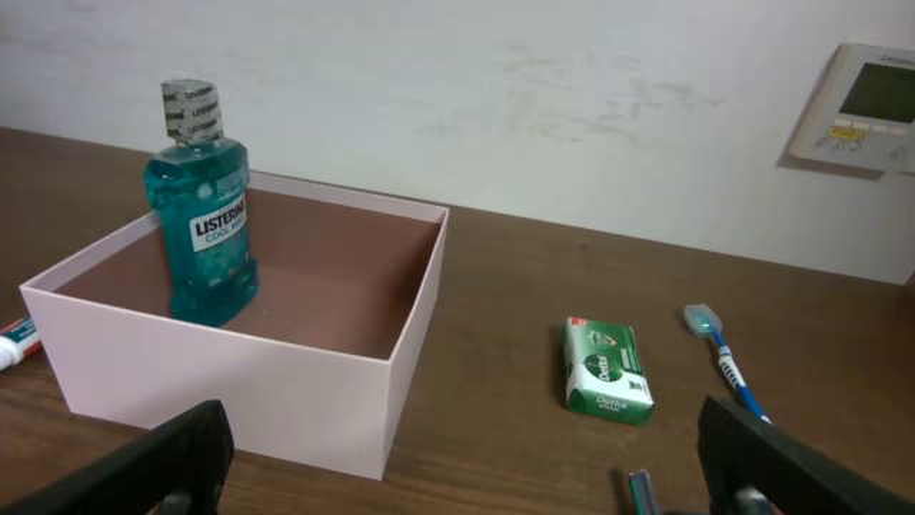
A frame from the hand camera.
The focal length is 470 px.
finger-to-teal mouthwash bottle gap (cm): 26.7
